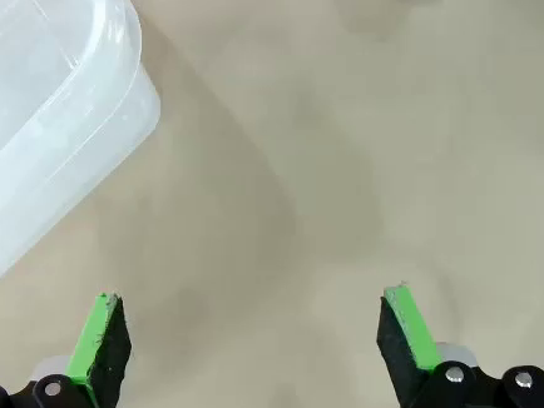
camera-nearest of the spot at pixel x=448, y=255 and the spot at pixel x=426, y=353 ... The spot at pixel x=426, y=353.
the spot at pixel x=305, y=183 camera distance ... 0.246 metres.
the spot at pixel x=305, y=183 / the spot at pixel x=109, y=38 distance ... 0.136 metres.
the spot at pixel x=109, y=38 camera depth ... 0.140 metres.
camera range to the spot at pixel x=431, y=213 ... 0.239 metres.
